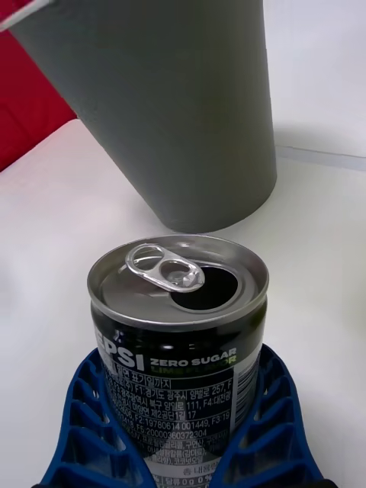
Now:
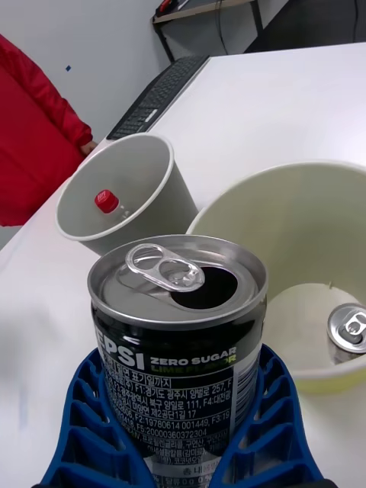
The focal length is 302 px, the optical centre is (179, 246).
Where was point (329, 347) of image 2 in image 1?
out of view
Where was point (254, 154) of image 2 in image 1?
[329, 62]
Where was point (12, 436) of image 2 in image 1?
out of view
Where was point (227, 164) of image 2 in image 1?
[287, 78]
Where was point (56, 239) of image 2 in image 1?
[38, 183]
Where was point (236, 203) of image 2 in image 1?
out of view
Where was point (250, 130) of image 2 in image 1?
[319, 42]
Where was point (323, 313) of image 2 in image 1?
out of view
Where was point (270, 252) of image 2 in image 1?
out of view
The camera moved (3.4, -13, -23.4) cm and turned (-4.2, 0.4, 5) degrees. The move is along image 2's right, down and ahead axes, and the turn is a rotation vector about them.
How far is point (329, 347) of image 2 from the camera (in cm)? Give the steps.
Match in image 1: out of view, so can't triangulate
Depth ≈ 38.3 cm
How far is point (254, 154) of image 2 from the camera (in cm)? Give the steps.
Match in image 1: (329, 62)
Lens distortion: small
Corrected for the turn = (329, 62) rotated by (4.2, -0.4, -5) degrees = (316, 18)
Disparity in y = 18 - 154 = -136 px
Pixels from centre = 18 - 246 = -228 px
Depth = (focal length · move down - pixels from centre · move ahead) / disparity = (302 · (-13) - (-228) · (-23.4)) / (-136) = (-3926 - 5335.2) / (-136) = -9261.2 / (-136) = 68.1 cm
